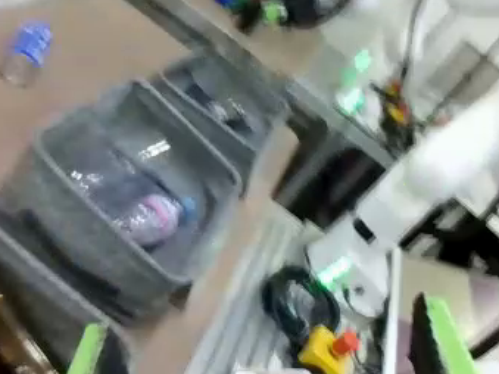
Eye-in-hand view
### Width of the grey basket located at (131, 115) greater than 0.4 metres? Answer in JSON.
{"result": false}

